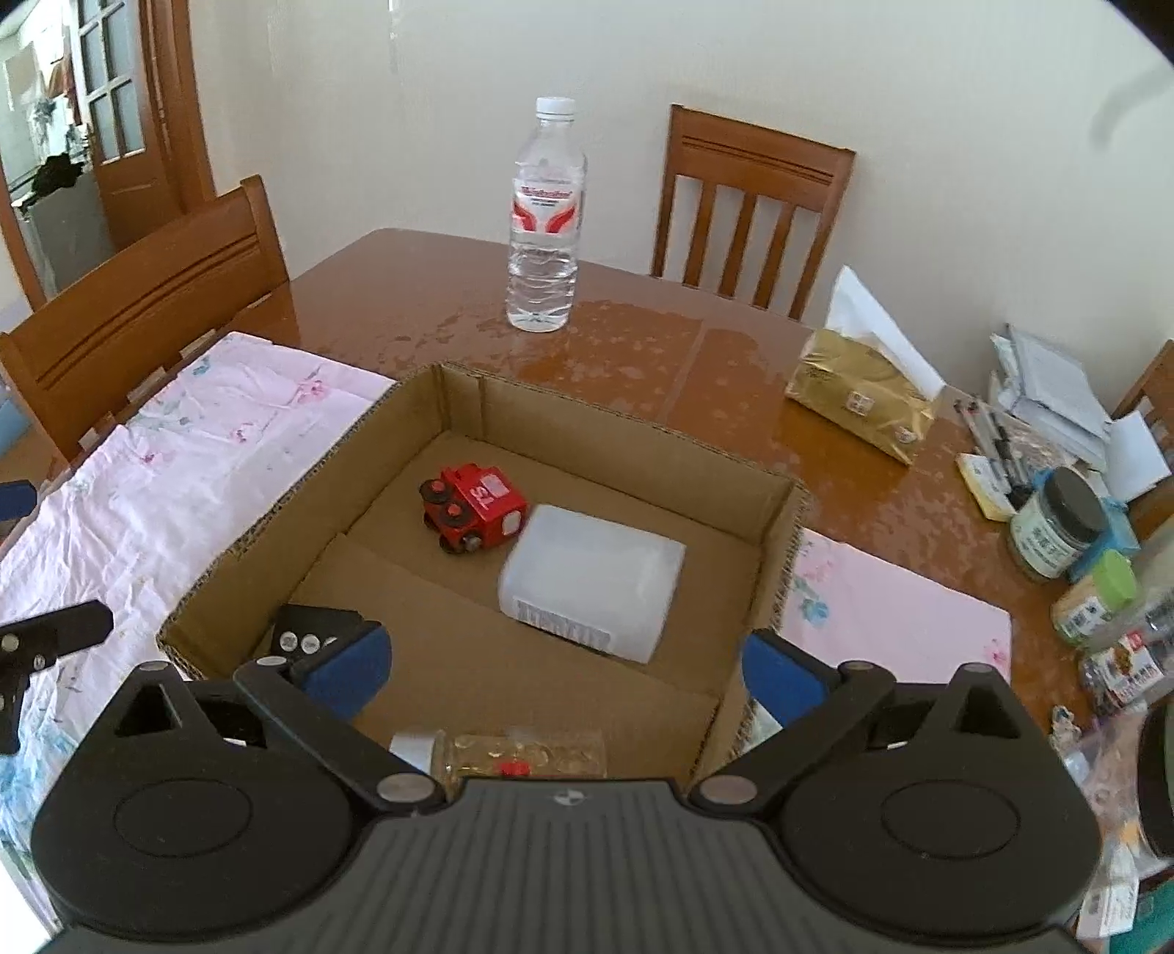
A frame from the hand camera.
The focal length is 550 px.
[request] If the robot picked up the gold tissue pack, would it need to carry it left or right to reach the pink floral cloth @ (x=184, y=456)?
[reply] left
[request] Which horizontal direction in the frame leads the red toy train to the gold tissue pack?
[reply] right
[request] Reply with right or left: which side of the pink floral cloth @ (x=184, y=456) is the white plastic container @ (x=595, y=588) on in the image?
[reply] right
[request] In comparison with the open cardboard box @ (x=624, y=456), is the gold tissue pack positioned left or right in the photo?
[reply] right
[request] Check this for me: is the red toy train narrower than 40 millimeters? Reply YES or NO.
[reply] NO
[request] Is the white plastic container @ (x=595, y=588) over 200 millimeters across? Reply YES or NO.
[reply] NO
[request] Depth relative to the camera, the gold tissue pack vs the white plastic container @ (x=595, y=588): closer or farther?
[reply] farther
